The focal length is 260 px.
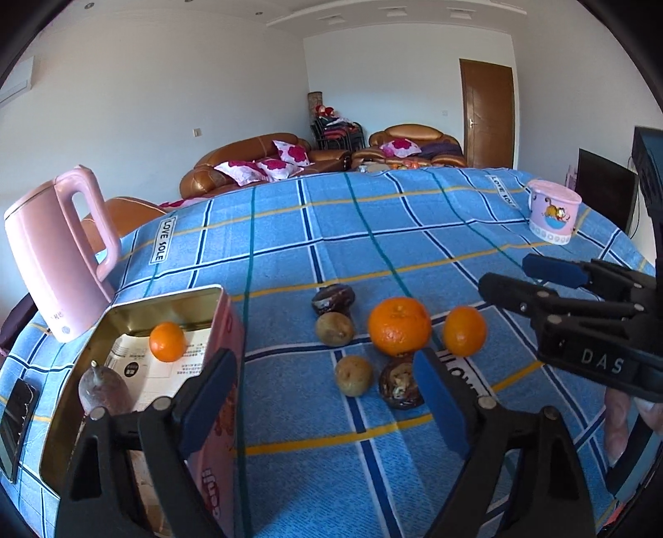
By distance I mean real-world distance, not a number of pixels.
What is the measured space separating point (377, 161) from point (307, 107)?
187.5 cm

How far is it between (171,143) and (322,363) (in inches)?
105.57

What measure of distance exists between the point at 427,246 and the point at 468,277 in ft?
0.231

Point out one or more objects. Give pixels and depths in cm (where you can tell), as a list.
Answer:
- pink kettle (58,257)
- phone (17,418)
- pink tin box (231,327): 18.4 cm
- dark round fruit (105,390)
- desk (414,232): 32.0 cm
- smaller orange (464,331): 15.5 cm

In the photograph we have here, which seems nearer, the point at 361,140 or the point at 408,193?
the point at 408,193

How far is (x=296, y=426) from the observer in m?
0.140

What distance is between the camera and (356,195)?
374 mm

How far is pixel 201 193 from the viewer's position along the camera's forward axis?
201.8 cm

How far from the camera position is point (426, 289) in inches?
9.21

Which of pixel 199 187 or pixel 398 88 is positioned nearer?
pixel 199 187

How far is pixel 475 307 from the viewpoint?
0.670 feet

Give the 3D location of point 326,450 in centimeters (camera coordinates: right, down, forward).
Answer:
(0.1, 9.8, 12.5)

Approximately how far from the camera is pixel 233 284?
0.273 m

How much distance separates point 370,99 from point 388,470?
177.46 inches

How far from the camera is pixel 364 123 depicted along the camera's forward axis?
359.0 centimetres

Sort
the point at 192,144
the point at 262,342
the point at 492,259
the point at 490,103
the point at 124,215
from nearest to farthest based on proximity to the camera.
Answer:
the point at 262,342 → the point at 492,259 → the point at 124,215 → the point at 192,144 → the point at 490,103

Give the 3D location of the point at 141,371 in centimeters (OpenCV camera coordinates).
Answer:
(-17.0, 8.3, 18.0)

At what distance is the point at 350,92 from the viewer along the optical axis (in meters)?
3.339
